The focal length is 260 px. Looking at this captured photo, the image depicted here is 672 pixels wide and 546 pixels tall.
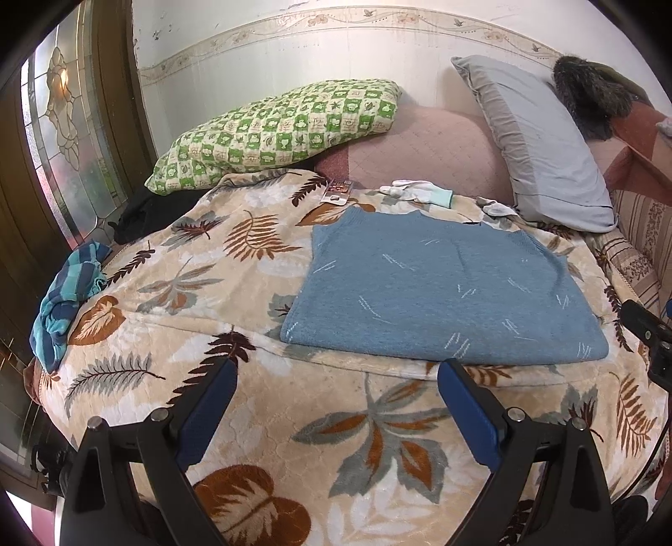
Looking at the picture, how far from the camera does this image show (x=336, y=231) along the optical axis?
1.379 feet

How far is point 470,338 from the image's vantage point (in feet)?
0.874

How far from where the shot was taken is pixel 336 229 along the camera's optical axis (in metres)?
0.423

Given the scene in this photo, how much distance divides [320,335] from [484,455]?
0.731ft

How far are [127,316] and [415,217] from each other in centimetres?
53.6

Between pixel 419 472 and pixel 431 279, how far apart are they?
0.245 m

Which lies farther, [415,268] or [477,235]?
[477,235]

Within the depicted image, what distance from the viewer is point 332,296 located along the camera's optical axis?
31.8 centimetres

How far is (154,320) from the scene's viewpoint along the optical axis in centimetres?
31.1

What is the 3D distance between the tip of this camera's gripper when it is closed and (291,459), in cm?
14.9

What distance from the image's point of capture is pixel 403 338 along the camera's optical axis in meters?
0.267

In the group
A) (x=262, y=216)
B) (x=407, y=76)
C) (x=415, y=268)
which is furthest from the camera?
(x=407, y=76)

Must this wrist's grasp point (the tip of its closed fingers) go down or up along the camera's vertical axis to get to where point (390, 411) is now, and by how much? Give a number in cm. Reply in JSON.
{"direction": "down", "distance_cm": 8.9}

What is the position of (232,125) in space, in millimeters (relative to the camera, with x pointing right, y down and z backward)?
(-250, -398, -498)

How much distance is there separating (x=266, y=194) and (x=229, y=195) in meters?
0.096

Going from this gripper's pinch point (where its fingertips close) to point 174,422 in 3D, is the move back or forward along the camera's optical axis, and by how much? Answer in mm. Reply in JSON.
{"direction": "back", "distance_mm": 68}

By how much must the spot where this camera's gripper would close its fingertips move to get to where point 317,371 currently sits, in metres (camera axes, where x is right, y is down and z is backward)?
(-0.019, 0.055, -0.139)

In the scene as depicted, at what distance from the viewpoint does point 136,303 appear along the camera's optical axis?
34.0 cm

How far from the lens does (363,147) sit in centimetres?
54.9

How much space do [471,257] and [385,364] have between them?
234mm

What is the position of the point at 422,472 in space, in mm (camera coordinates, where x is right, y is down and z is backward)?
(81, 170, -186)

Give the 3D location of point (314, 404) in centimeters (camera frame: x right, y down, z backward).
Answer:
(-2.1, 11.7, -24.3)

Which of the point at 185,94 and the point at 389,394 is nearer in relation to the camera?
the point at 389,394

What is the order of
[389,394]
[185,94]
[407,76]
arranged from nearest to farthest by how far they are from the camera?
[389,394] < [407,76] < [185,94]

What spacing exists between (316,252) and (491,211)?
0.411m

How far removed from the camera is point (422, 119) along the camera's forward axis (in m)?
0.525

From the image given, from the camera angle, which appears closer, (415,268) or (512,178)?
(415,268)
